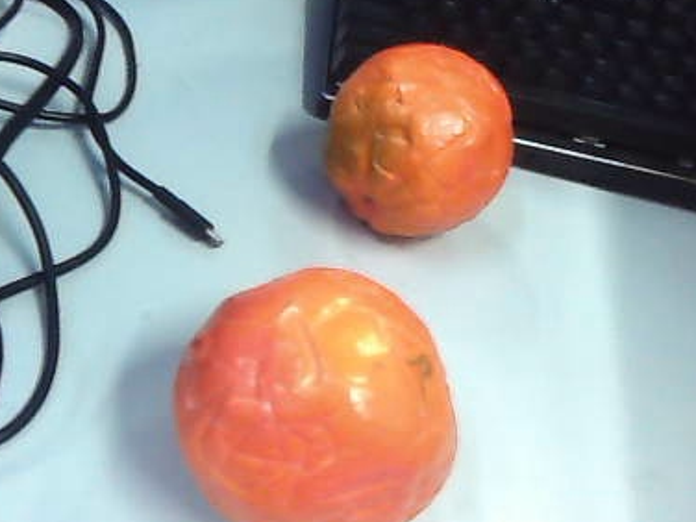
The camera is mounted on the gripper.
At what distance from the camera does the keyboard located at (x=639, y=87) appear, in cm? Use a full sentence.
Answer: Along the camera's viewing axis, the keyboard located at (x=639, y=87) is 42.6 centimetres out.
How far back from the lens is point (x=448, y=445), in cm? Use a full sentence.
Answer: The image puts point (x=448, y=445) at a depth of 22.7 centimetres.
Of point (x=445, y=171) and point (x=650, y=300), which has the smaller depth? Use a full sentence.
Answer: Comparing how far point (x=445, y=171) and point (x=650, y=300) are from the camera, the nearer is point (x=445, y=171).
